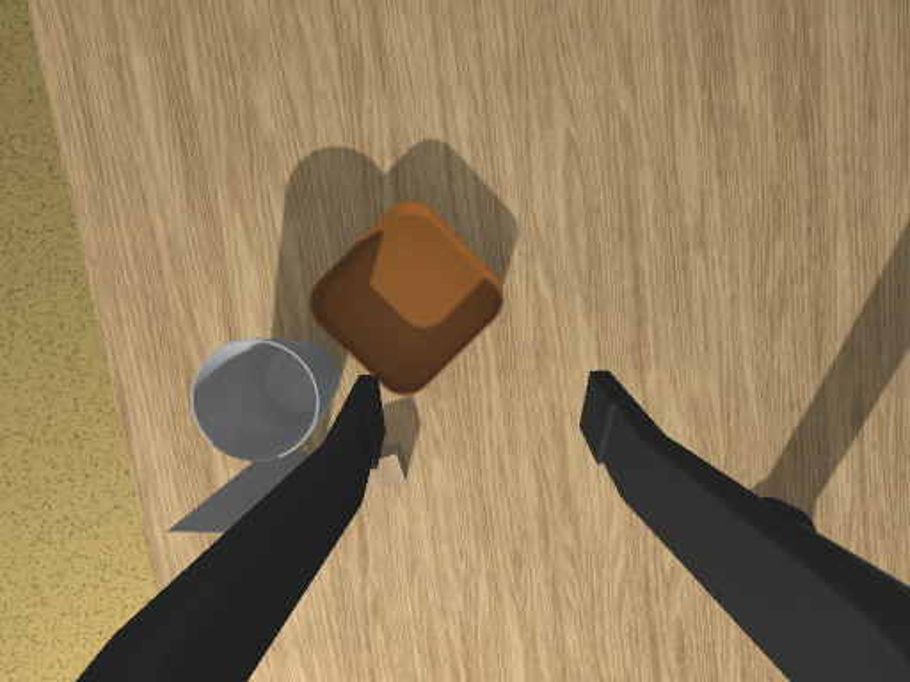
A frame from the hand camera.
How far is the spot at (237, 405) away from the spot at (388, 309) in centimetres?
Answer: 16.1
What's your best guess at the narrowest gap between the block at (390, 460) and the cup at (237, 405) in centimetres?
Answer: 6.3
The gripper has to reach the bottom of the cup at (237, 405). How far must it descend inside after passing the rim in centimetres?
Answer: 9.1
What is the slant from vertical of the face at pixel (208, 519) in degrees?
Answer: 0
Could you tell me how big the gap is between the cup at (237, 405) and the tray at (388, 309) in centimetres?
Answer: 1.8
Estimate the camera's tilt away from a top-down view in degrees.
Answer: 5
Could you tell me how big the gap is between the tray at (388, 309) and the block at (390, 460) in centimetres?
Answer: 5.9
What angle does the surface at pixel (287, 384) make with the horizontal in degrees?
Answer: 0
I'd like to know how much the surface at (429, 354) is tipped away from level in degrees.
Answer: 0
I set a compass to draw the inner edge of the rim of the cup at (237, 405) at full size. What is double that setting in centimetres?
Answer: 9.1
